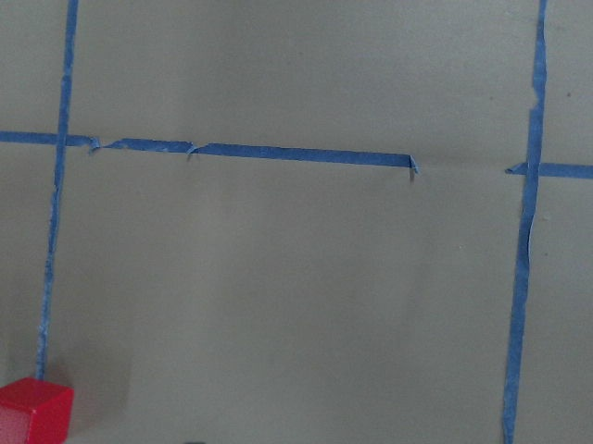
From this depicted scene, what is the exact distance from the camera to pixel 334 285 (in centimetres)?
34.6

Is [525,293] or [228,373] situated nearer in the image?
[525,293]

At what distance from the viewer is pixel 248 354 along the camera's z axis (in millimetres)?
356

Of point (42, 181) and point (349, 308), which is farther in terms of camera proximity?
point (42, 181)

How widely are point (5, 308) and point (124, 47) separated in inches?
10.27

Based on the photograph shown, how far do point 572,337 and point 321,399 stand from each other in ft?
0.643

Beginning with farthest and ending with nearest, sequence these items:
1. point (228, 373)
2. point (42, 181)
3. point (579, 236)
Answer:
point (42, 181), point (228, 373), point (579, 236)

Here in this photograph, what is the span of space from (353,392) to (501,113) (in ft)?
0.811

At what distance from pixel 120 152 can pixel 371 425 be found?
1.020 feet

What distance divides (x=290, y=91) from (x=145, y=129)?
0.131m

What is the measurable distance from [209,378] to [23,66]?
1.084ft

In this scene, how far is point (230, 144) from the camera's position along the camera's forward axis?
0.361 meters

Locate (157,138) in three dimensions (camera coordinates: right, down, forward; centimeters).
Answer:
(-12.1, -7.1, 37.1)

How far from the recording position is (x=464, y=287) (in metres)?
0.330

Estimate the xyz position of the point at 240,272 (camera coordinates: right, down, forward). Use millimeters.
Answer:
(-48, 43, 358)

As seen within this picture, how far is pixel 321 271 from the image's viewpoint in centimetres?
34.7

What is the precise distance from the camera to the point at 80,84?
1.259 ft

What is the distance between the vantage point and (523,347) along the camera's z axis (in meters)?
0.323

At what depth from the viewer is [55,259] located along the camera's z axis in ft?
1.260

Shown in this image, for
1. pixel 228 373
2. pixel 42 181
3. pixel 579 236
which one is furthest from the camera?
pixel 42 181

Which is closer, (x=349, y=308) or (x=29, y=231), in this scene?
(x=349, y=308)

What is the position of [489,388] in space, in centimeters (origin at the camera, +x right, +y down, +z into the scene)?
(14.6, 12.8, 32.6)

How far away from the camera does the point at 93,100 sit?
1.252ft
